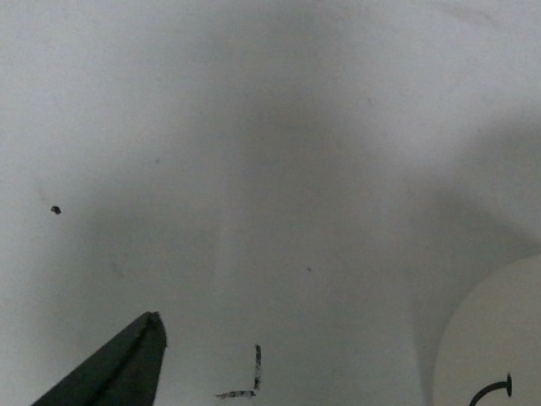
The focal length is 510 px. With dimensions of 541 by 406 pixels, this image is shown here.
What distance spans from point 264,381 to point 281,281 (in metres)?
0.031

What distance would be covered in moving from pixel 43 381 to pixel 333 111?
12.6cm

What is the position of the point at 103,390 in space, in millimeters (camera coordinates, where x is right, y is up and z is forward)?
(-25, -28, 78)

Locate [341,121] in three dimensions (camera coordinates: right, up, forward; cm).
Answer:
(2.5, 2.9, 17.7)

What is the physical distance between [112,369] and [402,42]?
0.507 ft

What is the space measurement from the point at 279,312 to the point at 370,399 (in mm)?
39

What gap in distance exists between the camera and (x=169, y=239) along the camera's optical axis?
0.540 ft

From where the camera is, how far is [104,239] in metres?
0.164

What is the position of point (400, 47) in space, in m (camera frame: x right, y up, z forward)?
(0.049, 0.058, 0.186)

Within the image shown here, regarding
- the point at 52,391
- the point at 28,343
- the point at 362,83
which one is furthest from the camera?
the point at 362,83

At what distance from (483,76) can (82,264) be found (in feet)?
0.507

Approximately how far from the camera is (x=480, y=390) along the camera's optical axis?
0.374 feet

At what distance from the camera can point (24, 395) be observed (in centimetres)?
15.2

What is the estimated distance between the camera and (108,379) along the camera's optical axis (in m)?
0.080

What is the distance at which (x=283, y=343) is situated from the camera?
15.7cm

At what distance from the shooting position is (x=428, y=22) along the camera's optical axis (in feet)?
0.621

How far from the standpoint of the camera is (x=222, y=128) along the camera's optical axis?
6.90 inches

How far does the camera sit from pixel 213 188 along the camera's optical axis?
170mm

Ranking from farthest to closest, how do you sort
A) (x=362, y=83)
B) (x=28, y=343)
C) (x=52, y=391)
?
(x=362, y=83)
(x=28, y=343)
(x=52, y=391)

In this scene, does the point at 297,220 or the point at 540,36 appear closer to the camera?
the point at 297,220

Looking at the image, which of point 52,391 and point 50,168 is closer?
point 52,391

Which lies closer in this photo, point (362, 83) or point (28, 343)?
point (28, 343)
